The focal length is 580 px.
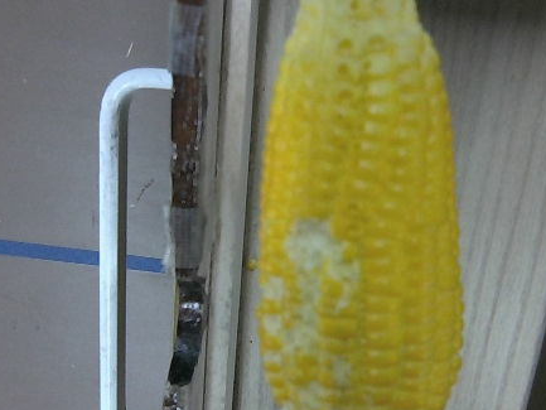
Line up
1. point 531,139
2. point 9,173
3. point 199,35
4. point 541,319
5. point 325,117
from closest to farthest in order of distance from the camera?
point 325,117
point 199,35
point 531,139
point 541,319
point 9,173

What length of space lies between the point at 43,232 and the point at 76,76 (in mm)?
101

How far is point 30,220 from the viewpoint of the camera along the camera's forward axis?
382 millimetres

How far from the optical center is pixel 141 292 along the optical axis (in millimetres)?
395

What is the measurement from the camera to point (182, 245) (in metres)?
0.19

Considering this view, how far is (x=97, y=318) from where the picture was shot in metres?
0.40

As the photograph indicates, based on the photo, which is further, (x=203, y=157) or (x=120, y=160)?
(x=120, y=160)

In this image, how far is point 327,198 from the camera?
12.0 centimetres

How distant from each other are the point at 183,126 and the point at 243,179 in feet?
0.15

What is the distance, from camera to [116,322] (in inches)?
9.59

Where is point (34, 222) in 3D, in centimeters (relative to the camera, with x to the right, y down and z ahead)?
(-15.1, 1.2, 38.2)

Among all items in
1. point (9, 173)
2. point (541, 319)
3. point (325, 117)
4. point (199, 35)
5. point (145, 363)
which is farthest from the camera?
point (145, 363)

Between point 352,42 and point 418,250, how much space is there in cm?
4.4

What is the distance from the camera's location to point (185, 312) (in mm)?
219

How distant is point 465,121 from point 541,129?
34 millimetres

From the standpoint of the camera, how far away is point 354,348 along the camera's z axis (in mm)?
118

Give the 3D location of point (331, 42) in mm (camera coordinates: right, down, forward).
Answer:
(12, -33, 119)

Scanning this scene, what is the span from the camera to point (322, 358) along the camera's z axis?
0.12m

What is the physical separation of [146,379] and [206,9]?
0.30m

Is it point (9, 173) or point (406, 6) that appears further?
point (9, 173)

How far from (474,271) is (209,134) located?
144 mm

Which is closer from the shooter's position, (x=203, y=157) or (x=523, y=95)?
(x=203, y=157)

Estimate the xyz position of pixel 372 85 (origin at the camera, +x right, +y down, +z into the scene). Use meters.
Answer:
(0.020, -0.024, 0.117)
